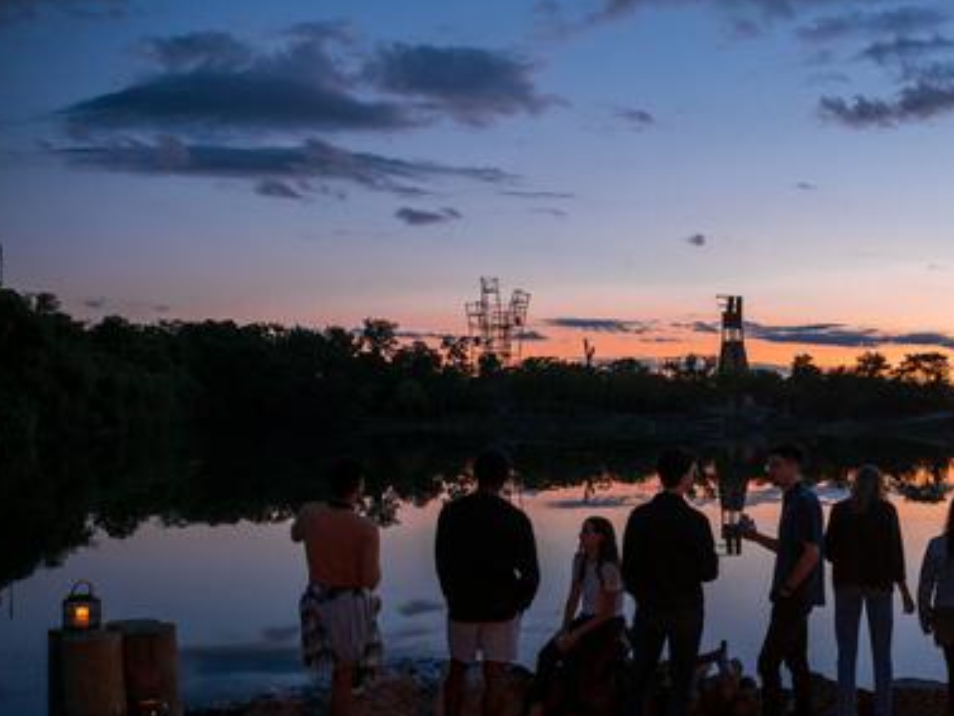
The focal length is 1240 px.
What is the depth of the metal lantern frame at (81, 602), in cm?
761.7
